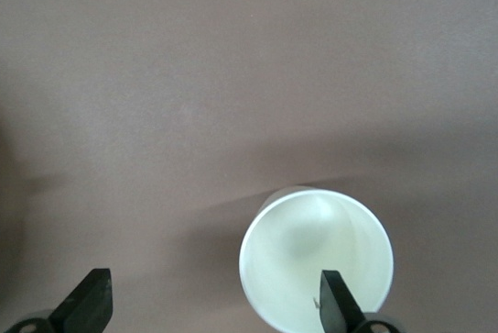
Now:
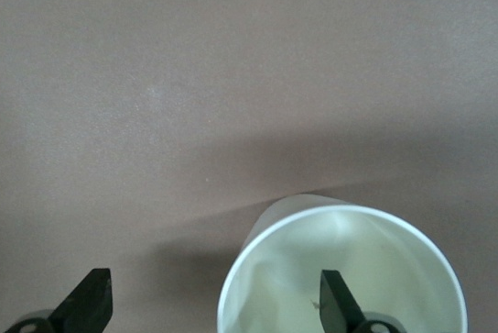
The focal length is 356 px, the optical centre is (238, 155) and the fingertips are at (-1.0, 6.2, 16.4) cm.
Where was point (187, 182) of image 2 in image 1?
[210, 176]
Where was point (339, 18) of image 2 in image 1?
[323, 56]
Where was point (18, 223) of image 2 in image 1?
[84, 207]
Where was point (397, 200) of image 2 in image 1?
[366, 190]
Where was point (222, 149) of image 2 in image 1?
[237, 153]
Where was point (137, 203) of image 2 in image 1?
[173, 192]
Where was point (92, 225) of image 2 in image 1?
[139, 209]
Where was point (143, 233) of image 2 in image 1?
[177, 215]
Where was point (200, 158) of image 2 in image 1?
[221, 159]
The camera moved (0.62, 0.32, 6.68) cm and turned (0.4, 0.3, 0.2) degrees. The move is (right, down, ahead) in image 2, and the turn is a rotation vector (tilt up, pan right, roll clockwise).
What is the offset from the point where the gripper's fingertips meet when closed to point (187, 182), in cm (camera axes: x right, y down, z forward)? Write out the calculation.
Same point in image 1: (210, 176)
Lens distortion: small
Without the rotation = (210, 176) rotated by (-0.4, -0.3, -0.2) degrees = (208, 179)
Shift in x = 208 - 187 = 21 px
Pixels from centre = 208 - 238 = -30 px
Depth = (focal length × move right - pixels from centre × move ahead) / shift = (356 × 0.62 - (-30) × 6.68) / 21 = (220.72 - (-200.4)) / 21 = 421.12 / 21 = 20.1 cm
Right of the camera = (x - centre x) × depth / focal length = (187 - 238) × 20.1 / 356 = -2.9 cm
Down from the camera = (y - centre y) × depth / focal length = (182 - 155) × 20.1 / 356 = 1.5 cm
Offset = (right, down, depth) - fingertips = (-2.9, 1.5, 20.1) - (-1.0, 6.2, 16.4) = (-1.9, -4.7, 3.7) cm
Between the fingers? no
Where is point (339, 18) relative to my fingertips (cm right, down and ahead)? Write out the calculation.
Same point in image 1: (323, 56)
Lens distortion: small
Without the rotation = (323, 56) rotated by (-0.4, -0.3, -0.2) degrees = (321, 59)
Shift in y = 59 - 18 = 41 px
Pixels from centre = 59 - 155 = -96 px
Depth = (focal length × move down - pixels from centre × move ahead) / shift = (356 × 0.32 - (-96) × 6.68) / 41 = (113.92 - (-641.28)) / 41 = 755.2 / 41 = 18.4 cm
Right of the camera = (x - centre x) × depth / focal length = (339 - 238) × 18.4 / 356 = 5.2 cm
Down from the camera = (y - centre y) × depth / focal length = (18 - 155) × 18.4 / 356 = -7.1 cm
Offset = (right, down, depth) - fingertips = (5.2, -7.1, 18.4) - (-1.0, 6.2, 16.4) = (6.2, -13.3, 2.0) cm
Between the fingers? no
